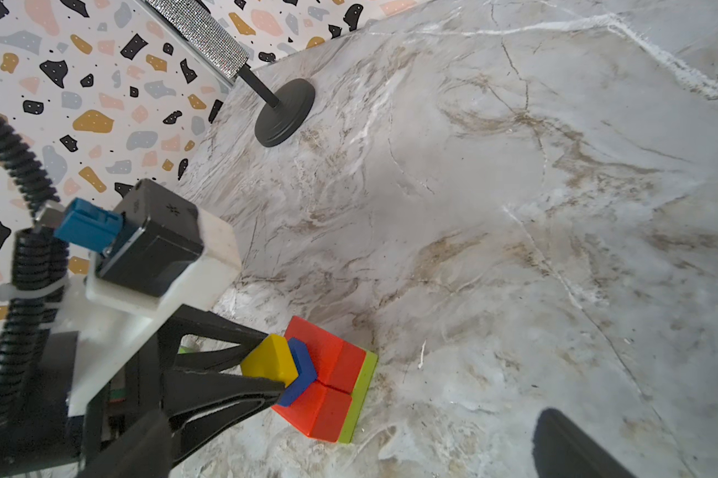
Q1. From the camera's point of view, which way should the gripper move to get away from the yellow block at pixel (271,362), left or right?
A1. right

Q2. After a vertical cut through the gripper's center, which piece, left or right, should I keep to hold on to the yellow block at pixel (271,362)?
A2. left

